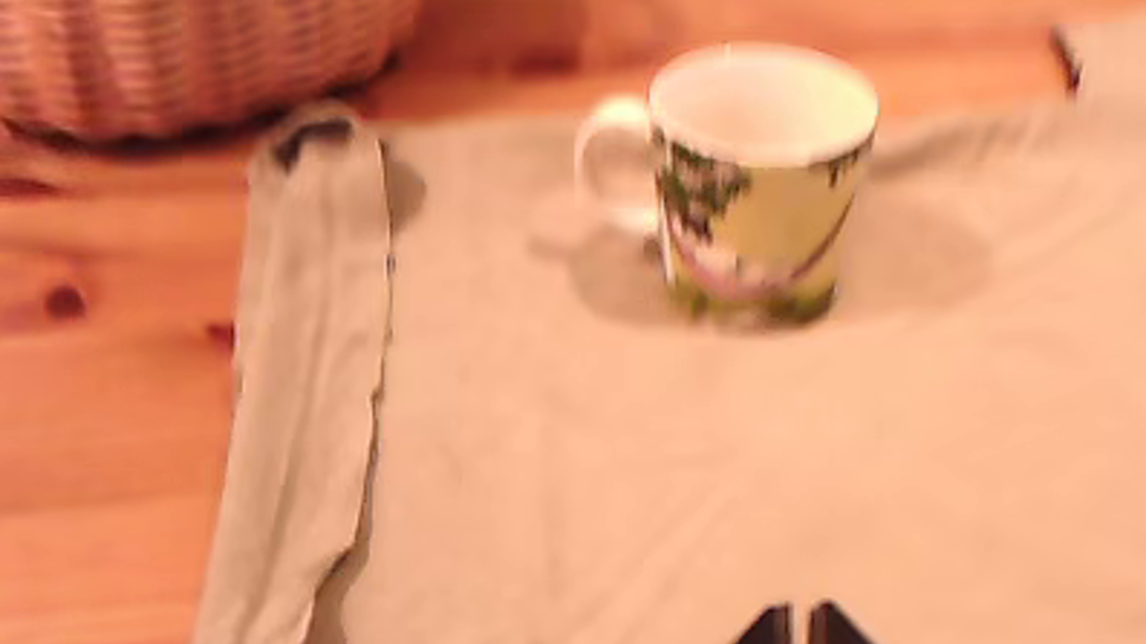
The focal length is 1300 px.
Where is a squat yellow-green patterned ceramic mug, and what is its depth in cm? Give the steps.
Pixel: (798, 114)
Opposite edges: (576, 138), (853, 206)
Span in the image = sqrt((853 - 576)**2 + (206 - 138)**2) = 285 px
Physical span ~ 10.7 cm
Distance = focal length * physical span / span in the image = 1300 * 10.7 / 285 = 48.8 cm
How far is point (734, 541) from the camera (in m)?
0.405
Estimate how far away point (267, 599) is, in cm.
37.4
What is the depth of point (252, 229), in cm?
51.6
